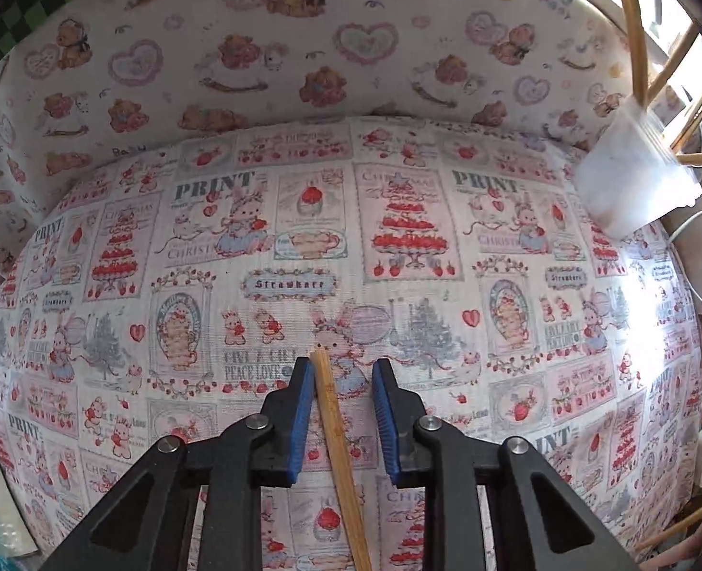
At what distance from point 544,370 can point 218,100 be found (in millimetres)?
252

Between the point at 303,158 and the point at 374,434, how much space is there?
154 mm

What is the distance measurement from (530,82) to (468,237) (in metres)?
0.138

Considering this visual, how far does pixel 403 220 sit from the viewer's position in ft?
0.494

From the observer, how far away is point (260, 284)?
13.5 cm

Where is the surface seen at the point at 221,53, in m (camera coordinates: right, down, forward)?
(-0.069, -0.128, 0.113)

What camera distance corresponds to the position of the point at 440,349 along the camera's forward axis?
13.4 cm

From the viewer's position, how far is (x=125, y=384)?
116mm

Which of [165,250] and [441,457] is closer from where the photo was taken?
[441,457]

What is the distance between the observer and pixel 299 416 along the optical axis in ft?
0.279

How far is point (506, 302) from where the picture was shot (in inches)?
5.77

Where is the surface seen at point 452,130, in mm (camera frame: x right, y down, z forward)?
(75, -112, 184)

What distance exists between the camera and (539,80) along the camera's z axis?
0.143 m

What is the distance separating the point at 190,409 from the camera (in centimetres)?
11.6

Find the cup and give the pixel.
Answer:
(629, 186)

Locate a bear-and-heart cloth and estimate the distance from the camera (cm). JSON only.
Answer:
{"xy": [293, 66], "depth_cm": 13.5}

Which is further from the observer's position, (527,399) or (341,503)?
(527,399)

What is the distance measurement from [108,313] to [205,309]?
69mm

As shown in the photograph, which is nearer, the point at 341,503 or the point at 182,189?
the point at 341,503
